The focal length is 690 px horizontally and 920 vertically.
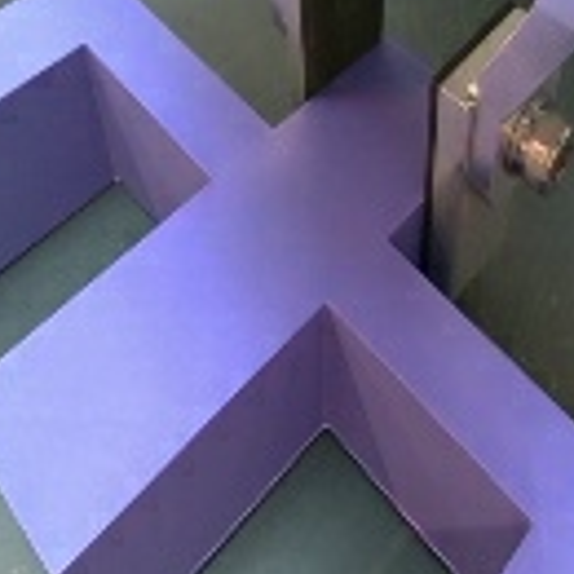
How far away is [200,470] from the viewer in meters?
0.116

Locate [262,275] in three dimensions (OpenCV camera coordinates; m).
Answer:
(-0.004, -0.001, 0.124)

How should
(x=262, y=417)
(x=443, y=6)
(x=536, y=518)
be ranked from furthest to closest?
1. (x=443, y=6)
2. (x=262, y=417)
3. (x=536, y=518)

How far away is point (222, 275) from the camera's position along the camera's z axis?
125 mm

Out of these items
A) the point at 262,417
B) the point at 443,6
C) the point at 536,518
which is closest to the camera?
the point at 536,518

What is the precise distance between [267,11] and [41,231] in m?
0.080

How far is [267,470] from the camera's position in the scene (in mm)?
132

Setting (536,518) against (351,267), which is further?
(351,267)

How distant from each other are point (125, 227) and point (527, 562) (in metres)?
0.112

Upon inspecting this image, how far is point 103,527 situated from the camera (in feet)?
0.339

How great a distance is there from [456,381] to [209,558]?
5.3 cm

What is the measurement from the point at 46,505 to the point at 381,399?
2.17 inches

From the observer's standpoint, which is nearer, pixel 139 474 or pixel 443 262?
pixel 139 474

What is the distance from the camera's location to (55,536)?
10.3 centimetres

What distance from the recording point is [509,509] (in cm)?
10.1

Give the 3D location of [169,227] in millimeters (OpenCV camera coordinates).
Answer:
(-21, -8, 131)

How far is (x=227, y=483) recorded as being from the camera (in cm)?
12.4

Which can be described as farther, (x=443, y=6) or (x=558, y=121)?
(x=443, y=6)

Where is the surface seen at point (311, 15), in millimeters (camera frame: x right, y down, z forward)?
(5, -40, 137)

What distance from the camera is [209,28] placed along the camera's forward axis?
0.200 m

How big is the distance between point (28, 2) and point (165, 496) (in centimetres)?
9.9

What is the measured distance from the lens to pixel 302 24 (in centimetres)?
13.6

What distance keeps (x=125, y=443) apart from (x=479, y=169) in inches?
2.72
